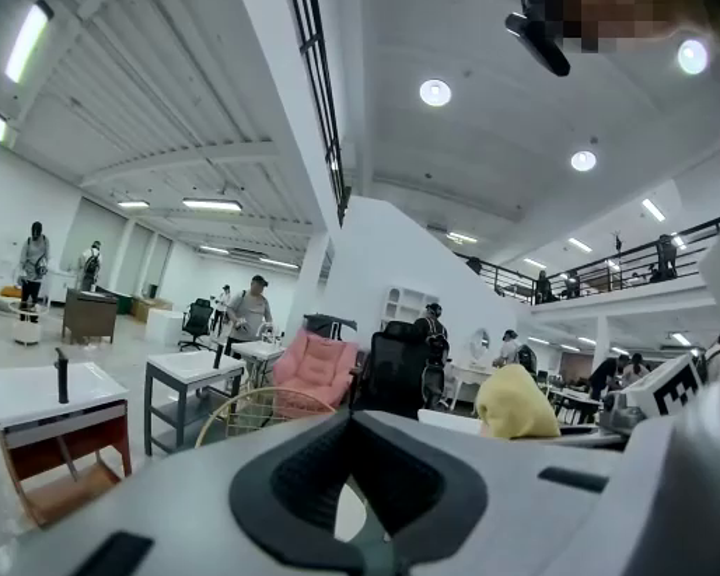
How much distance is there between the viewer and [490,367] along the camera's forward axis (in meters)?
3.573

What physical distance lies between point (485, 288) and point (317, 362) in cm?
372.2

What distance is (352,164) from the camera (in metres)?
5.548

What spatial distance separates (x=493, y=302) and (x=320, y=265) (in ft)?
11.486

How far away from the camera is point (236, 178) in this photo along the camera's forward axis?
2608 mm

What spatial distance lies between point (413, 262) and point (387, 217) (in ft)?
3.716

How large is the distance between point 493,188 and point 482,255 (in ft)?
9.347

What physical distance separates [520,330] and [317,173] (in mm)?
7374

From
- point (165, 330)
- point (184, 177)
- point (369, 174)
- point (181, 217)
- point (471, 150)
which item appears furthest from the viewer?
point (369, 174)

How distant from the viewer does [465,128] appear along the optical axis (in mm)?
4185

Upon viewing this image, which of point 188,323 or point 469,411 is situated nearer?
point 469,411

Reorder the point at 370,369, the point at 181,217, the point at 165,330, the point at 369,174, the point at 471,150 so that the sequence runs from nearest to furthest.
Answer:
the point at 370,369 < the point at 165,330 < the point at 181,217 < the point at 471,150 < the point at 369,174

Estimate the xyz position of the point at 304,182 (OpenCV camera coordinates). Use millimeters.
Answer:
(-594, -1166, 2172)

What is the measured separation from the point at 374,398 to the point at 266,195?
10.497 feet

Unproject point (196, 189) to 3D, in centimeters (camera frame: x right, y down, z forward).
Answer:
(-277.5, -176.9, 292.9)

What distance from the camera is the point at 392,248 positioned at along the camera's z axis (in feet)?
13.730

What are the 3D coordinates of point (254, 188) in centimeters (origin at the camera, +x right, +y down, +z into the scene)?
(-157.7, -154.2, 286.1)

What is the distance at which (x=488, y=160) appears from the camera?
191.05 inches

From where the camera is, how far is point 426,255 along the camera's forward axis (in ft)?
13.593

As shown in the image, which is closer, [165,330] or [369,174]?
[165,330]

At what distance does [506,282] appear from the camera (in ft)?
19.683

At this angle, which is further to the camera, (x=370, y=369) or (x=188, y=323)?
(x=188, y=323)

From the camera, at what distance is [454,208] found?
7.110m
